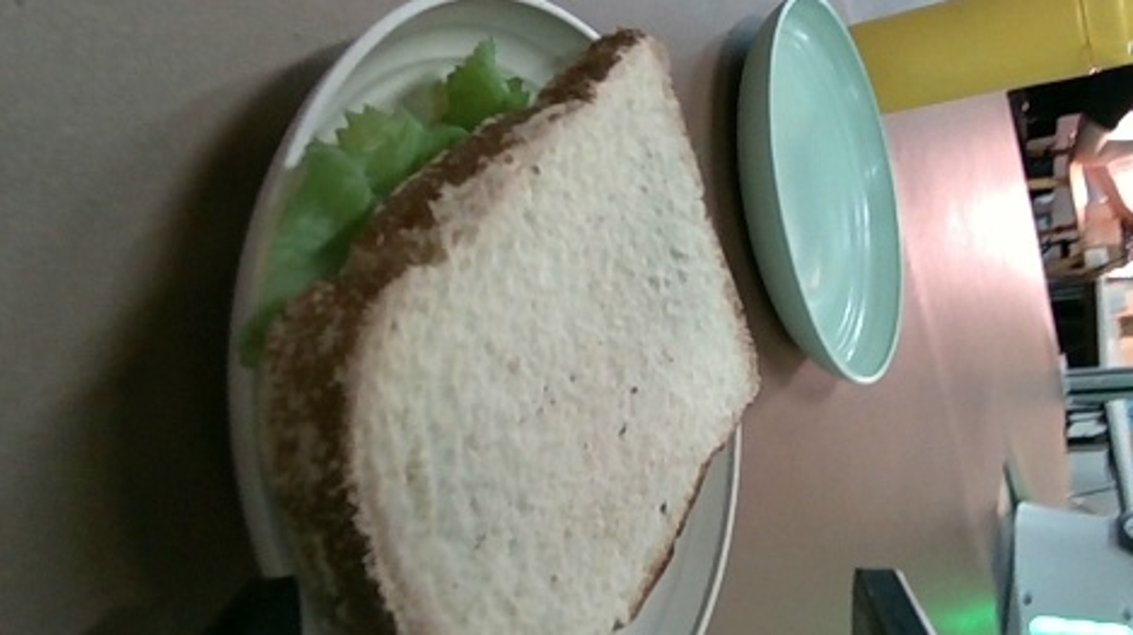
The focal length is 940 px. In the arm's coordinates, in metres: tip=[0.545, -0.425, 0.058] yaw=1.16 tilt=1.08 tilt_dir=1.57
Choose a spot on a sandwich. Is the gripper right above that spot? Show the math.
Sandwich: pixel (513, 438)
Going straight down, the gripper lands at: (538, 591)
Error right in the picture ≈ -0.007 m
Error up in the picture ≈ 0.026 m
Picture right, in the arm's axes = (cos(yaw), sin(yaw)) = (cos(1.16), sin(1.16)) = (0.399, 0.917)
Picture up, in the arm's axes = (-sin(yaw), cos(yaw)) = (-0.917, 0.399)
Move = error right × picture right + error up × picture up = -0.007 × (0.399, 0.917) + 0.026 × (-0.917, 0.399) = (-0.027, 0.004) m
New position = tip + move = (0.545, -0.425) + (-0.027, 0.004) = (0.518, -0.421) m
Length of the move = √((-0.027)² + 0.004²) = 0.027 m
Lined up (within 0.02 m)? 0.027 ≥ 0.02, so no
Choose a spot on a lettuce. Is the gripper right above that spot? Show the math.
Lettuce: pixel (368, 170)
Going straight down, the gripper lands at: (538, 591)
Error right in the picture ≈ -0.023 m
Error up in the picture ≈ 0.078 m
Picture right, in the arm's axes = (cos(yaw), sin(yaw)) = (cos(1.16), sin(1.16)) = (0.399, 0.917)
Picture up, in the arm's axes = (-sin(yaw), cos(yaw)) = (-0.917, 0.399)
Move = error right × picture right + error up × picture up = -0.023 × (0.399, 0.917) + 0.078 × (-0.917, 0.399) = (-0.081, 0.010) m
New position = tip + move = (0.545, -0.425) + (-0.081, 0.010) = (0.464, -0.415) m
Length of the move = √((-0.081)² + 0.010²) = 0.082 m
Lined up (within 0.02 m)? 0.082 ≥ 0.02, so no
